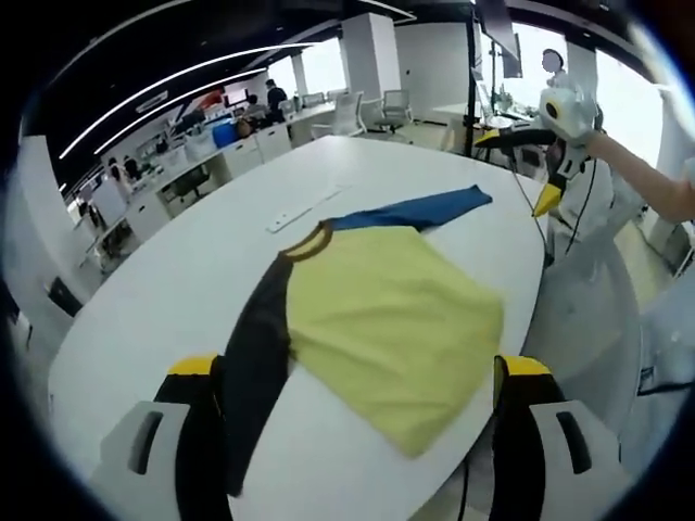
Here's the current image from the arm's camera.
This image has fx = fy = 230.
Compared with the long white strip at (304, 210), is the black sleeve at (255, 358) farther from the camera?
no
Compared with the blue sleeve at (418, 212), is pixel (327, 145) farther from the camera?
yes
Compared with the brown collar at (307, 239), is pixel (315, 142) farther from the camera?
yes
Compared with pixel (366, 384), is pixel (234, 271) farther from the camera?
yes
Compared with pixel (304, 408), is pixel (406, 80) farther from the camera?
yes
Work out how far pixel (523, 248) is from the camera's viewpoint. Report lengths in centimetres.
40.4 cm
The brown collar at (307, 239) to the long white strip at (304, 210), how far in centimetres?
13.9 cm
